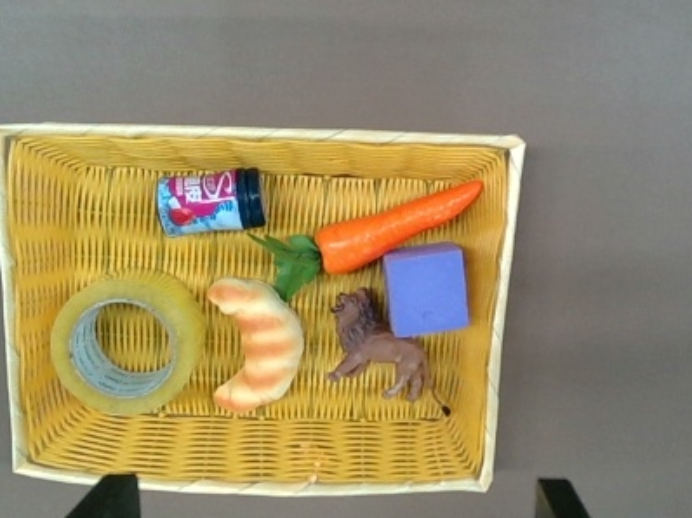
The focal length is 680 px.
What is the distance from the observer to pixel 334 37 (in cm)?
54.1

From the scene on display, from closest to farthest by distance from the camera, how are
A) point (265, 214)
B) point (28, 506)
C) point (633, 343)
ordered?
point (265, 214) → point (633, 343) → point (28, 506)

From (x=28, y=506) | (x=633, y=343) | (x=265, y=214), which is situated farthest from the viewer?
(x=28, y=506)

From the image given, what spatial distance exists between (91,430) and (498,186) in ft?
1.272

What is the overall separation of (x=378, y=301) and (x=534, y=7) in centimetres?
27.4

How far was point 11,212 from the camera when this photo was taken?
1.635ft

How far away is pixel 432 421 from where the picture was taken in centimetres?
58.6

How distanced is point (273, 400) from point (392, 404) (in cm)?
10.3

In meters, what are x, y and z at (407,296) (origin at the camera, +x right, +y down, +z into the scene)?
(0.048, 0.028, 0.513)

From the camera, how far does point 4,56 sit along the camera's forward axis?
54.9 centimetres

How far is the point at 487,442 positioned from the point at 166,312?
26.9 centimetres

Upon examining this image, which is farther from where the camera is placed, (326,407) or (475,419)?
(326,407)

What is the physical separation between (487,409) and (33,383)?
35.3 centimetres

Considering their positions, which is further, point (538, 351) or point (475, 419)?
point (538, 351)

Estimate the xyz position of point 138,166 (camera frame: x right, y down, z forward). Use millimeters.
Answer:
(-165, -75, 548)

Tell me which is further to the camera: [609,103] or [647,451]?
[647,451]

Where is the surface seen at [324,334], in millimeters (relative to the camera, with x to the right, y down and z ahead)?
(-18, 65, 580)

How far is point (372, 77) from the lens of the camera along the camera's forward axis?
54.7 cm

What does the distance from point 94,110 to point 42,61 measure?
0.055 meters

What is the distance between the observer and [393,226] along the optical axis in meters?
0.529

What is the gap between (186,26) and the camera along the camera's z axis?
1.779ft

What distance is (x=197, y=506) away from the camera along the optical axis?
0.616m

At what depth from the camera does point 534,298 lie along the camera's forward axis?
57.5cm
